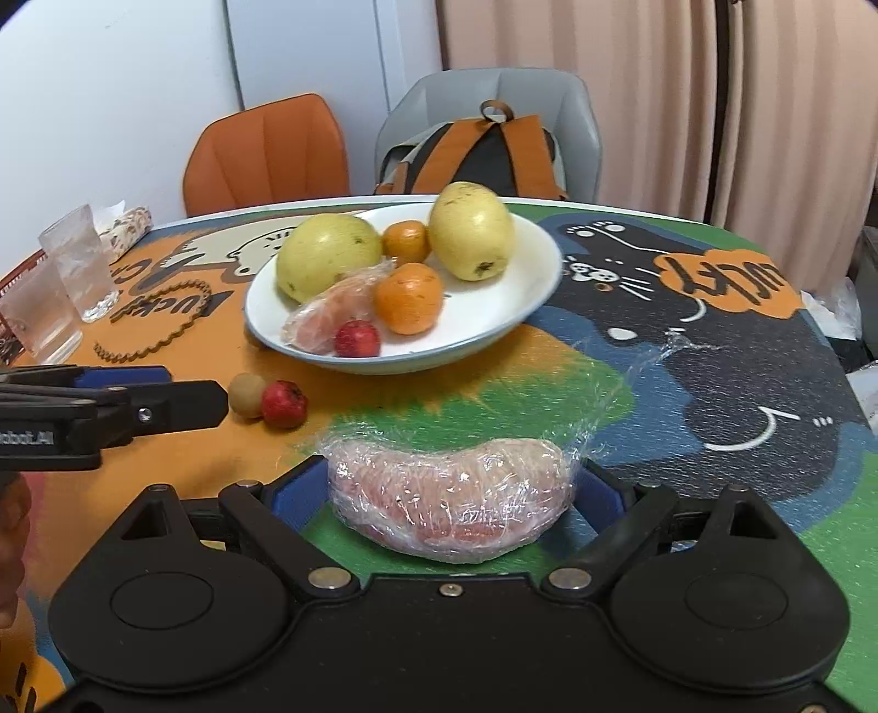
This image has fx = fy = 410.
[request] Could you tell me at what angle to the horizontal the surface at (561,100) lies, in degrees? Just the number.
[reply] 55
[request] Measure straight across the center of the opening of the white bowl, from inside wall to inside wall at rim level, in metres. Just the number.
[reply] 0.189
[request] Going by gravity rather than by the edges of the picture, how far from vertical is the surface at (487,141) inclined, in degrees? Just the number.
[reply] 56
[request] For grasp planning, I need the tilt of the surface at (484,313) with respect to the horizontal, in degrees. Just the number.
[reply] 8
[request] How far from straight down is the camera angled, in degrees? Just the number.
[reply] 50
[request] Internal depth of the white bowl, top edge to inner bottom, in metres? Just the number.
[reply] 0.034
